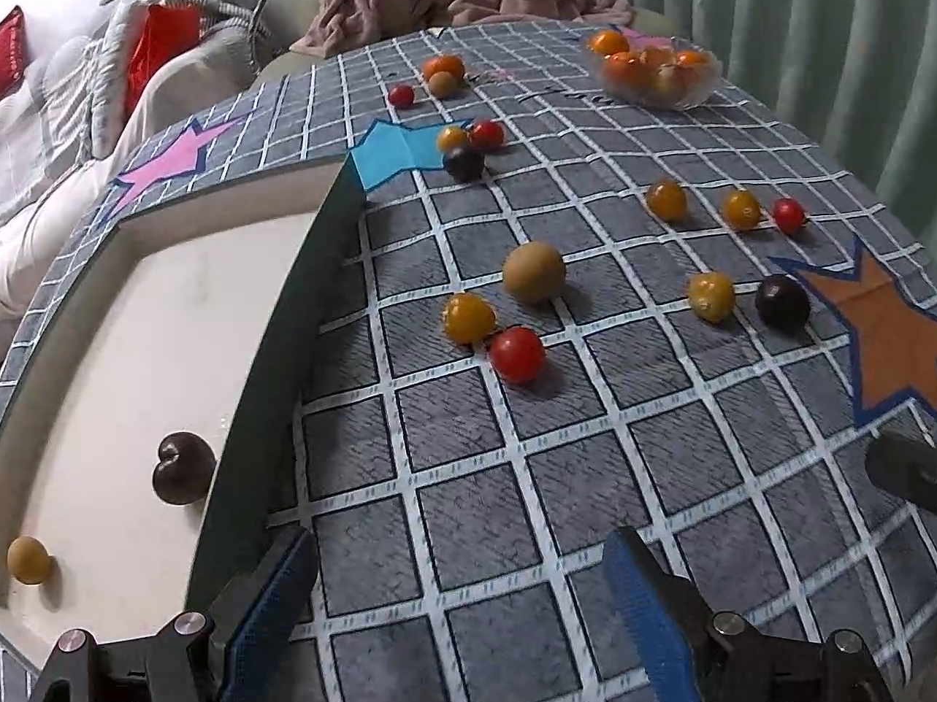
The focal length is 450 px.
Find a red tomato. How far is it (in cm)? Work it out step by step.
Location: (518, 349)
Opposite edges: (505, 329), (530, 380)
Span in the image = sqrt((530 - 505)**2 + (380 - 329)**2) = 57 px
True span ~ 2.1 cm
Depth = focal length * true span / span in the image = 450 * 2.1 / 57 = 16.6 cm
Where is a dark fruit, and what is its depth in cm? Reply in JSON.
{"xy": [185, 468], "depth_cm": 14.4}
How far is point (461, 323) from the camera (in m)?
0.173
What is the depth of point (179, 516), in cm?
15.7
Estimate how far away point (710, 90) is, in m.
0.262
